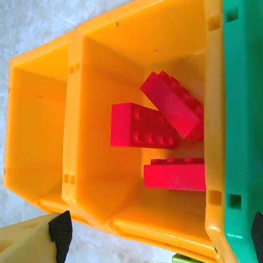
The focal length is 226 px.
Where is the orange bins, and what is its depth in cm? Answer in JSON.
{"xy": [34, 126], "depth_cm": 25.4}
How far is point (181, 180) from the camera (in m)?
0.17
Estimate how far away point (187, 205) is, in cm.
20.0
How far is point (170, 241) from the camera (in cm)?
16.6
